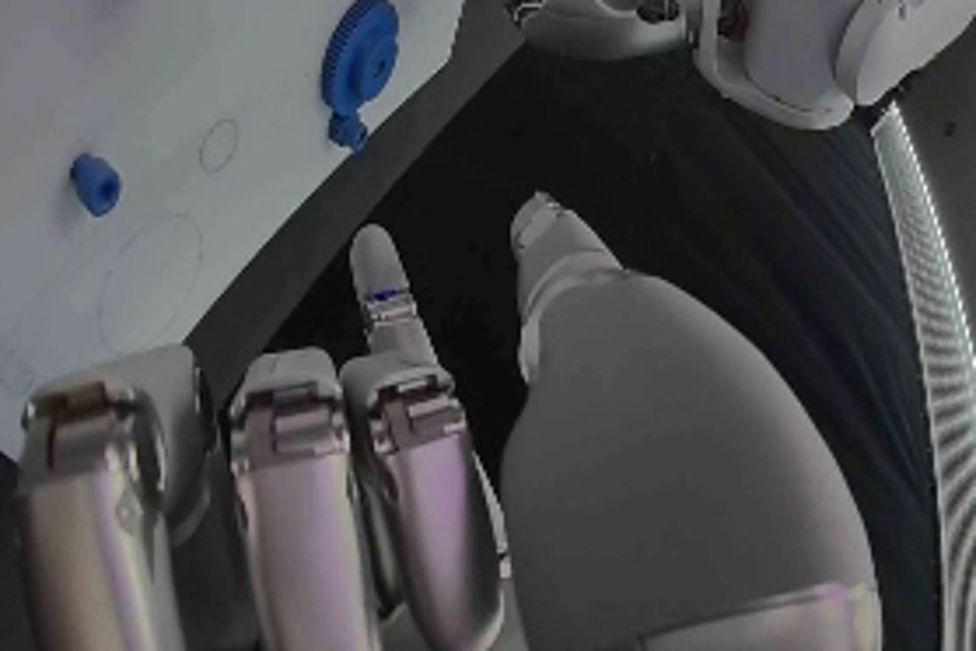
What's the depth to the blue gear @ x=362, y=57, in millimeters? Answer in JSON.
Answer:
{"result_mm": 243}
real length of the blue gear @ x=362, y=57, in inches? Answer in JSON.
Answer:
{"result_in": 3.0}
